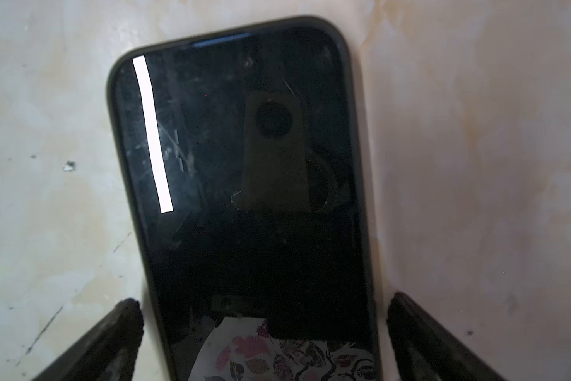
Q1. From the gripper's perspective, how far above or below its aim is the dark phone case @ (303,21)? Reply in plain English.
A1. In the wrist camera image, the vertical offset of the dark phone case from the gripper's pointing line is 3.4 inches up.

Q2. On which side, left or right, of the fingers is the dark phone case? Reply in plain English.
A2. In this image, the dark phone case sits on the gripper's right.

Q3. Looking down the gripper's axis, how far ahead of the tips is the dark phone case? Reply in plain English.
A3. In the gripper's forward direction, the gap from the tips to the dark phone case measures 1.2 inches.

